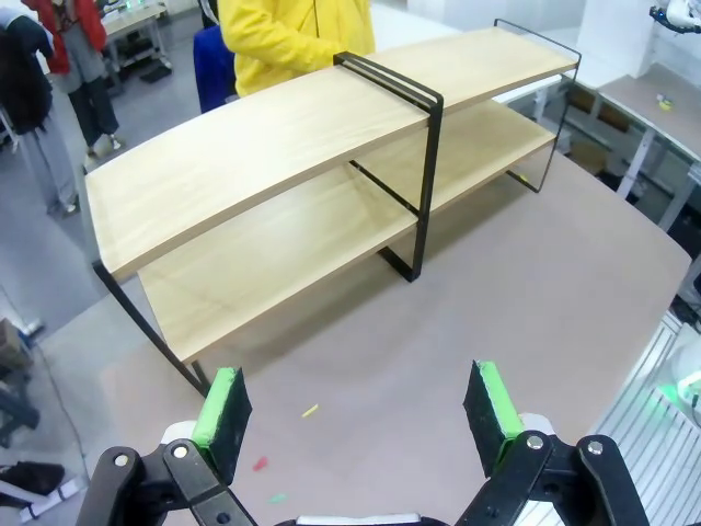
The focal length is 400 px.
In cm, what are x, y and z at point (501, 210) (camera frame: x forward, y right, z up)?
(82.3, 33.0, 12.7)

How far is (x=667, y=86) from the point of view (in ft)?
5.09

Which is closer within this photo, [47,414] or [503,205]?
[503,205]

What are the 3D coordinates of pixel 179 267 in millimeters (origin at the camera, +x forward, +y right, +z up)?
(555, -255, 1)

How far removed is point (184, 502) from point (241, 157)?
0.38 m

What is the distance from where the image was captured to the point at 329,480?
0.51 m

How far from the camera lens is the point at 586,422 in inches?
21.08

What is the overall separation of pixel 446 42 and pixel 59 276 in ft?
6.76

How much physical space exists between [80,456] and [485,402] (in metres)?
1.62

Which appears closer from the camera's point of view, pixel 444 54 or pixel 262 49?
pixel 444 54

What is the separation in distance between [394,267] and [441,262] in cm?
9.2

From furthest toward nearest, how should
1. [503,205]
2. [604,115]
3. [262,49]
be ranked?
[604,115]
[503,205]
[262,49]

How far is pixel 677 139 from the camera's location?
1.21m

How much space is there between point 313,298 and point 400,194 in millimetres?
238

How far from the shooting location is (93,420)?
1228 mm

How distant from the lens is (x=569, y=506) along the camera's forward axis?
83 millimetres

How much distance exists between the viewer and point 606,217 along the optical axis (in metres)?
0.81

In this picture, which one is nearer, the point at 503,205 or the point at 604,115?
the point at 503,205

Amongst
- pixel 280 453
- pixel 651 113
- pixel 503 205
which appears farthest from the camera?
pixel 651 113

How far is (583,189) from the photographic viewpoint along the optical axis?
2.839ft

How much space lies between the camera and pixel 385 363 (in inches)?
24.64

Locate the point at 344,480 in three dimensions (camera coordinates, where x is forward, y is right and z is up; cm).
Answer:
(51.4, -0.8, -30.2)

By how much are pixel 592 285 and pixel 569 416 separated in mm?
286
